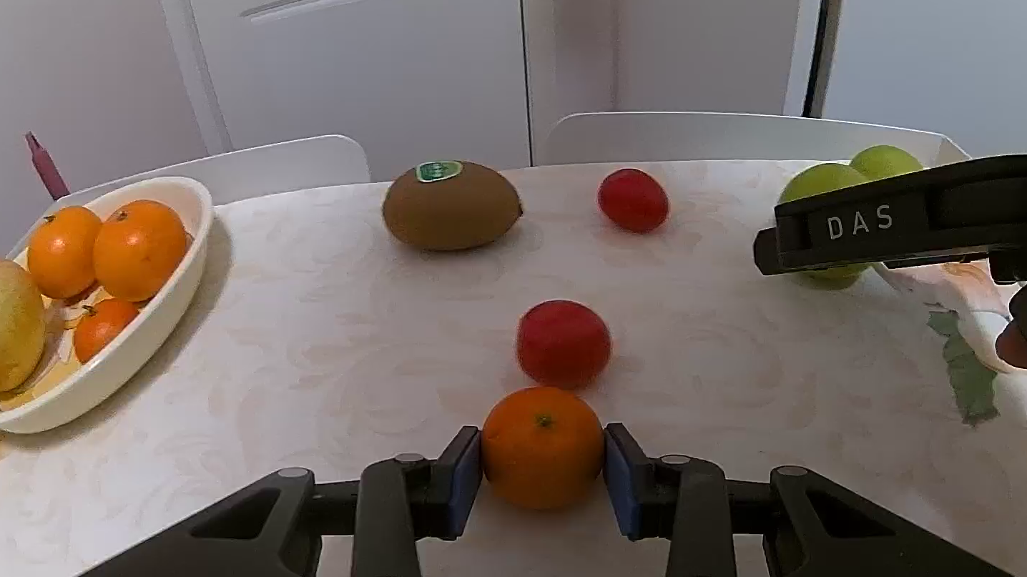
**For a two-finger grasp, how wide is the kiwi (mm)?**
40 millimetres

**What's the distance to the kiwi from the camera position (mm)?**
225 millimetres

**Work out how long the kiwi is. I need it in mm.**
63 millimetres

